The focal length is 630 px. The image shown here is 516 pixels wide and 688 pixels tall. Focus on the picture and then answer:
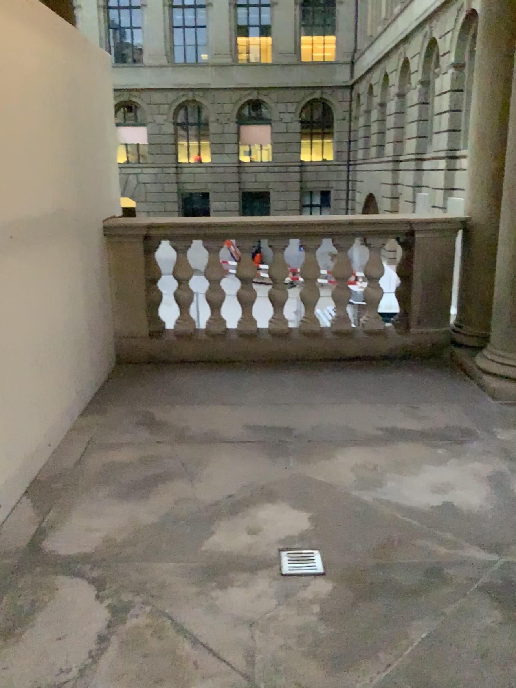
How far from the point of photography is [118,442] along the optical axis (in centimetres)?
309

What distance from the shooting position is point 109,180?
4165mm

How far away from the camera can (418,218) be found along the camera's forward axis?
13.7ft

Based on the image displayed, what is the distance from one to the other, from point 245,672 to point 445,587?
2.38 ft

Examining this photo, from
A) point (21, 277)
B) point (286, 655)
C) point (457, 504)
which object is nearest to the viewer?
point (286, 655)

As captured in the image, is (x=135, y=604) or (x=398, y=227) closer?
(x=135, y=604)

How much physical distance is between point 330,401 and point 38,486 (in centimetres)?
168

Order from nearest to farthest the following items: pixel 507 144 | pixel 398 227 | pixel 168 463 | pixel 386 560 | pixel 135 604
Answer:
1. pixel 135 604
2. pixel 386 560
3. pixel 168 463
4. pixel 507 144
5. pixel 398 227

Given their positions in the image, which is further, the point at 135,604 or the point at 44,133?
the point at 44,133

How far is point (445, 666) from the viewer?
5.64 feet

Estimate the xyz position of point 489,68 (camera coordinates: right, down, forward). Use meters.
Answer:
(1.46, -1.74, 3.92)

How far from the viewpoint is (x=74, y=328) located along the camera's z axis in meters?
3.46

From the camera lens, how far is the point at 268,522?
7.92 feet

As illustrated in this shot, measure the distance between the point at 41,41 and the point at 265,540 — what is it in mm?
2523

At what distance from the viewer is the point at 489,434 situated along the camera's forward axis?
3.19 meters

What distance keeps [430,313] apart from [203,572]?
281cm

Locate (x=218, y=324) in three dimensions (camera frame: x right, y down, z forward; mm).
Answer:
(-282, -137, 4462)

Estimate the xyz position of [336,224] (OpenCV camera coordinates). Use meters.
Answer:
(0.53, -0.80, 4.19)

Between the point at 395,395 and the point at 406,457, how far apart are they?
31.8 inches

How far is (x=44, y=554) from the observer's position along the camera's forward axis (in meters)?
2.20

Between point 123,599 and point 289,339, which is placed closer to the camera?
point 123,599

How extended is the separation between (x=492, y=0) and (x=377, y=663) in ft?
12.4

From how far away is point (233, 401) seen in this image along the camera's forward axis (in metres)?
3.62
